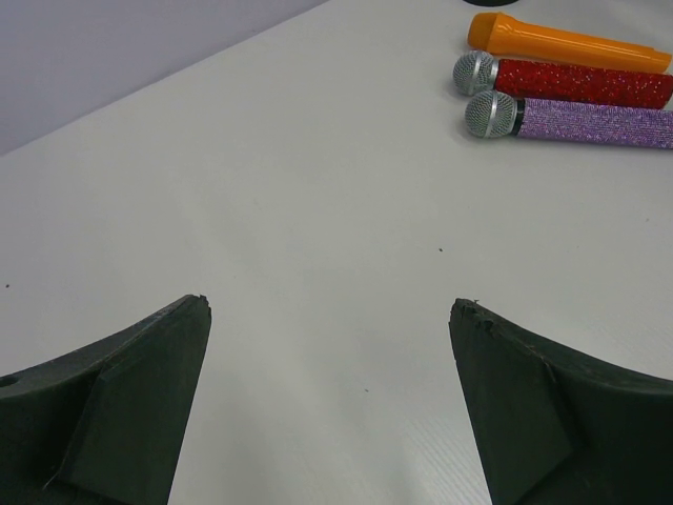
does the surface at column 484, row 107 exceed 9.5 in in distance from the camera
yes
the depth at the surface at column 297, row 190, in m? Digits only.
0.467
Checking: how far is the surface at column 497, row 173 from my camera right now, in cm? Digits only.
45.0
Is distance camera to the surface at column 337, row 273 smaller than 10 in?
no
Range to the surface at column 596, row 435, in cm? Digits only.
6.7
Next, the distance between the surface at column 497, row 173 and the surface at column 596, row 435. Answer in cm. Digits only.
42.2
